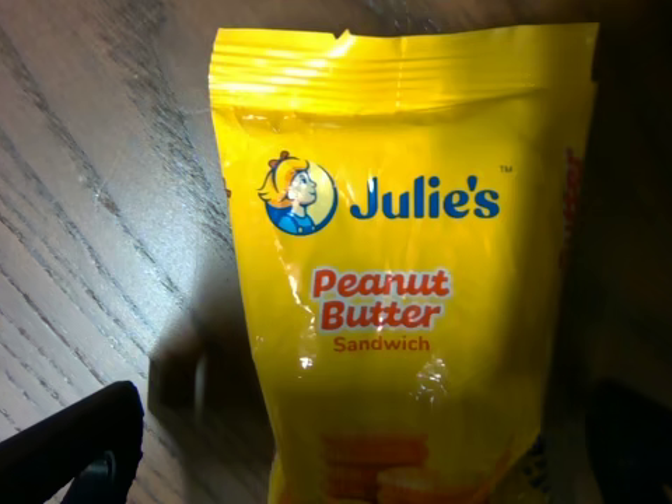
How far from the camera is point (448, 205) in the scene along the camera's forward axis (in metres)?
0.073

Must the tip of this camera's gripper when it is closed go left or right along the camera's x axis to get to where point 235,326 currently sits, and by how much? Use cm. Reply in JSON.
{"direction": "left", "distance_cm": 2.6}

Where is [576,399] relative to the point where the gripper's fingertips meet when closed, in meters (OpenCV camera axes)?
(0.049, -0.002, 0.003)

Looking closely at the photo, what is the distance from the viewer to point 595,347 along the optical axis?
95 millimetres

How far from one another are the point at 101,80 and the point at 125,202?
0.025 m

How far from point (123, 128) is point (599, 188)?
0.098m

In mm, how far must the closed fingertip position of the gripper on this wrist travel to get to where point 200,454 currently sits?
39

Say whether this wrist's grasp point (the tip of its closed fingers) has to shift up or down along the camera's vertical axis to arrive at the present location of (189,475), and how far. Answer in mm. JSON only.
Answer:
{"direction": "down", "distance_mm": 17}

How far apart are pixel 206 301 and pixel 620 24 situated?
10.0 cm

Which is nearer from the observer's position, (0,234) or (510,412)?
(510,412)

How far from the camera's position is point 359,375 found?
3.00 inches

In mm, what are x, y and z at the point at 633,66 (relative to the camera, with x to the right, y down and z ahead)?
(58, -36, 85)

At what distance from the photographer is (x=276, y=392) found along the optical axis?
8.0 centimetres

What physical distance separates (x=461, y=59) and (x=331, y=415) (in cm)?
6.3

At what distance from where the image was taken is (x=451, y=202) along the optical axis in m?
0.073

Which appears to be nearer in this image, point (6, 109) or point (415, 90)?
point (415, 90)

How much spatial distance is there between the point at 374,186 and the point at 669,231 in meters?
0.065

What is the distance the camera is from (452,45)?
7.2 centimetres

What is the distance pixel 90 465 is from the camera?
0.283 feet

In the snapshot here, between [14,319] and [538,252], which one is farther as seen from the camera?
[14,319]

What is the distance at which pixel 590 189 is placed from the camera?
90mm

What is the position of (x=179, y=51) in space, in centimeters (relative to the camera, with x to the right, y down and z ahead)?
(-3.1, -4.0, 9.1)

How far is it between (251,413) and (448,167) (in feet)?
0.228

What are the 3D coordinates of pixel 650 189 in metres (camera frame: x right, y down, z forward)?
(0.064, -0.013, 0.089)

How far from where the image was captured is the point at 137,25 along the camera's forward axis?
0.297 ft
